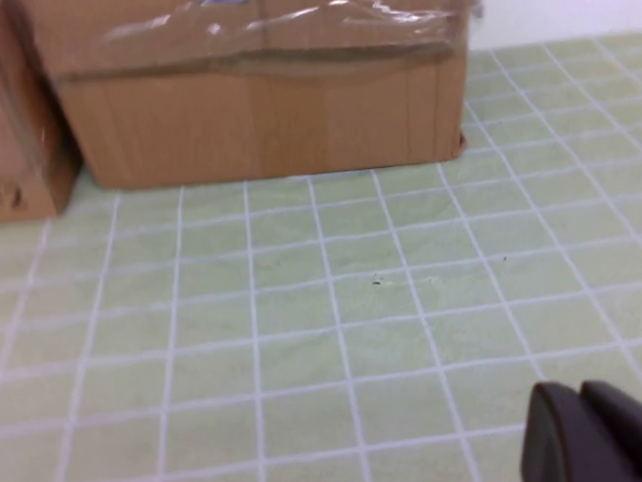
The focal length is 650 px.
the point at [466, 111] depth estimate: 55 cm
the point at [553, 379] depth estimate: 33 cm
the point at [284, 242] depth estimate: 44 cm
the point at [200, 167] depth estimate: 49 cm
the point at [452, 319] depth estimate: 37 cm
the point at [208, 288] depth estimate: 41 cm
